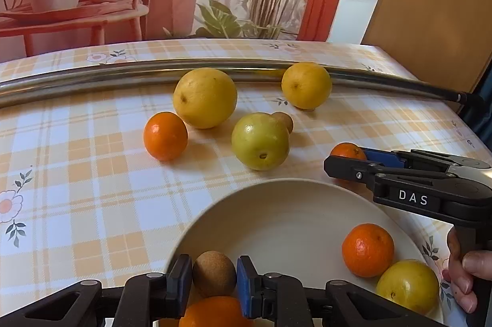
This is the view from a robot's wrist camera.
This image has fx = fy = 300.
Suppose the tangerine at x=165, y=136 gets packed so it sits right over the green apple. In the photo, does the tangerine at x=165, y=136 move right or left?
Right.
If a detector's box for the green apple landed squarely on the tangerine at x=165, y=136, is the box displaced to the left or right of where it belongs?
Left.
